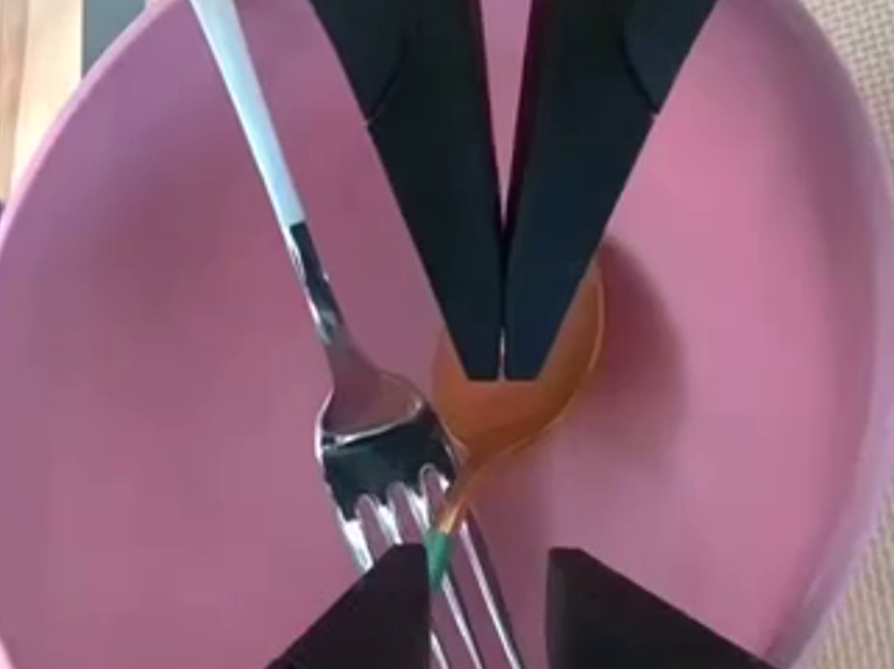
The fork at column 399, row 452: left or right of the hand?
Left, as far as I can tell.
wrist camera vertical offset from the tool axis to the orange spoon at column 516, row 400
Target offset 0.3 cm up.
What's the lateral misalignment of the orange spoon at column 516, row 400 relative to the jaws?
Should be 1.0 cm to the right.
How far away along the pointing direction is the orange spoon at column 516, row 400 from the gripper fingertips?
The orange spoon at column 516, row 400: 6.0 cm.
